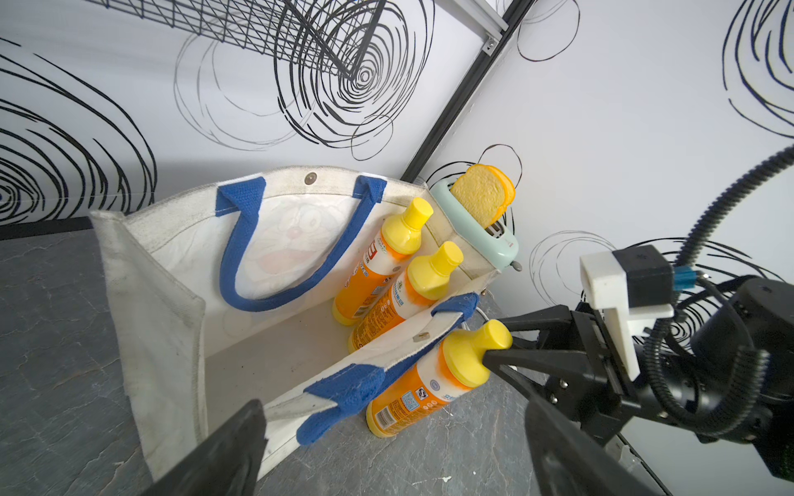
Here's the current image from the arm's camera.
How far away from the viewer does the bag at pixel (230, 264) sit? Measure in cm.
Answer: 24.4 cm
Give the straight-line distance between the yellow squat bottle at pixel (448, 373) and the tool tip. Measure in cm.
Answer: 19.0 cm
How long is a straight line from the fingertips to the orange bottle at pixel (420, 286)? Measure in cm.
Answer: 21.5 cm
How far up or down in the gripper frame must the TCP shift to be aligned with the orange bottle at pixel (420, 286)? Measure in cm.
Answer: Down 8.4 cm
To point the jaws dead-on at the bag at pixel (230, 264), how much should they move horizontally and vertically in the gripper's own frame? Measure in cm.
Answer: Left 14.4 cm, down 3.2 cm
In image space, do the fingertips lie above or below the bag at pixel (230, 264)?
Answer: Below
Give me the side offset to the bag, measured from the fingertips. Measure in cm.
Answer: Left 14.4 cm
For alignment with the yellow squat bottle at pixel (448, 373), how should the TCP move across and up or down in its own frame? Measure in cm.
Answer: Right 5.2 cm, down 13.1 cm
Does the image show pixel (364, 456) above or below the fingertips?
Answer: Below
